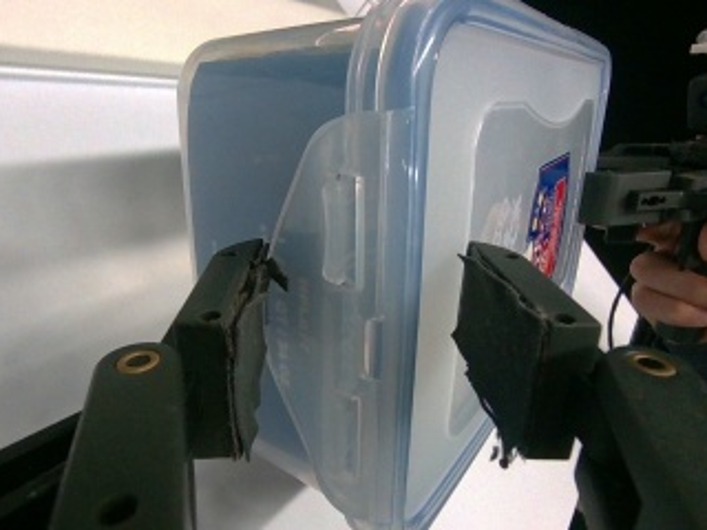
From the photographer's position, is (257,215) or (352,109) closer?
(352,109)

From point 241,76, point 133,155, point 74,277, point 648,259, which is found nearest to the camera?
point 241,76

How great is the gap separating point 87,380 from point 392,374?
0.097 m

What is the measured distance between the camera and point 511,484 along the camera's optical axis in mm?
244

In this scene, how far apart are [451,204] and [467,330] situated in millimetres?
28

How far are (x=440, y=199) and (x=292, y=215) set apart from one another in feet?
0.104

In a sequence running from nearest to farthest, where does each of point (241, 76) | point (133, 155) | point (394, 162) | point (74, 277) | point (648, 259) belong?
1. point (394, 162)
2. point (241, 76)
3. point (74, 277)
4. point (133, 155)
5. point (648, 259)

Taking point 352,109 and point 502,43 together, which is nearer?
point 352,109

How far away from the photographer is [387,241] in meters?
0.091

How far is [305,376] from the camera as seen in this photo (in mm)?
117

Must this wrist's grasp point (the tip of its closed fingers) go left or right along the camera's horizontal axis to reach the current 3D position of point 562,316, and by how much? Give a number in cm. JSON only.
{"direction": "right", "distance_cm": 3.0}

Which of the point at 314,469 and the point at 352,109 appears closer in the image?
the point at 352,109

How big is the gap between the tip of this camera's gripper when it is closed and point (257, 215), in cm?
3.2

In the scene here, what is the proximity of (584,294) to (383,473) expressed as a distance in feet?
1.321

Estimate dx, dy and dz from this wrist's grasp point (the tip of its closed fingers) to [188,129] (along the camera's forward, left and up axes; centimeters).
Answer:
(1.8, 4.8, 4.0)

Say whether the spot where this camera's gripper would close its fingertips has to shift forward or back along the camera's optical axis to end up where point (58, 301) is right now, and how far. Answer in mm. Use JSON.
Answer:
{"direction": "forward", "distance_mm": 32}

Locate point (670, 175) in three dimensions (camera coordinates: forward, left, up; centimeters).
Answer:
(22.6, -14.3, 4.1)

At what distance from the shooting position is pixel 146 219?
0.182 metres

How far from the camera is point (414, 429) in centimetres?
11.1

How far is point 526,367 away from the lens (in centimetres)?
7.8

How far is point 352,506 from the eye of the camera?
116 mm

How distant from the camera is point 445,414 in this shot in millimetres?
139

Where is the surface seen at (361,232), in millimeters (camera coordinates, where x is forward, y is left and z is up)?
(93, -1, 6)

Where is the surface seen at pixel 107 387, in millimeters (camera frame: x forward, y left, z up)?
(63, 33, -17)

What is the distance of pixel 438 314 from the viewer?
113 millimetres

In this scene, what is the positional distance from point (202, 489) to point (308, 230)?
0.312ft

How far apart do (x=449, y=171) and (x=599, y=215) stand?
14.9 cm
